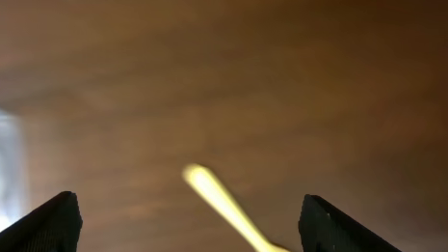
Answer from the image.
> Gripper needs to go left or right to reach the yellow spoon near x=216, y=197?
right
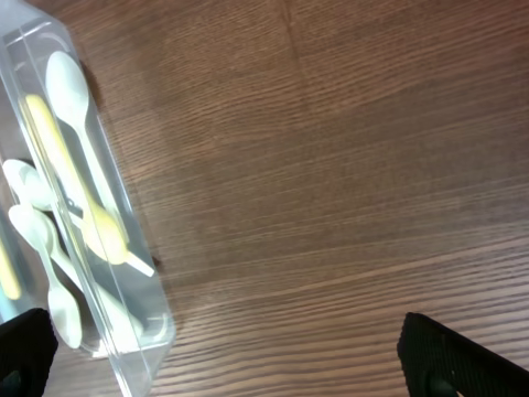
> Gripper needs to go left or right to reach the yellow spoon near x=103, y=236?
left
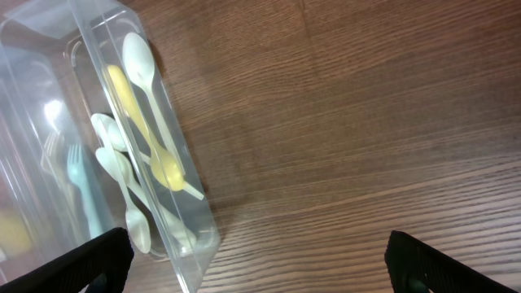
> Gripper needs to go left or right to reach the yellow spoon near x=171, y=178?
left
